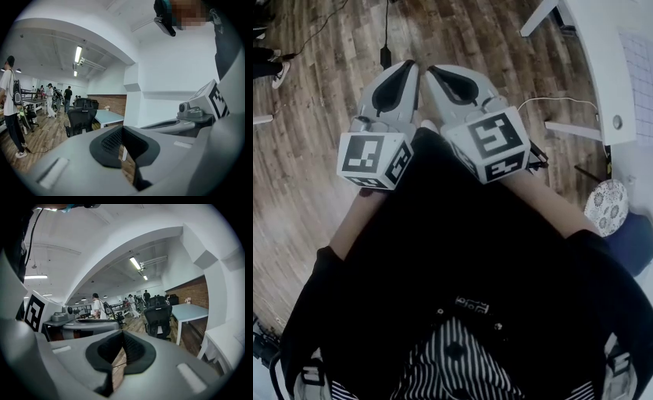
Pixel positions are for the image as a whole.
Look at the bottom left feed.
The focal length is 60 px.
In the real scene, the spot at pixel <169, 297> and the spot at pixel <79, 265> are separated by 4.62 m, point to point.
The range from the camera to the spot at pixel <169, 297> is 2.82 m.
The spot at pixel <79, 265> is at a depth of 1.68 m.
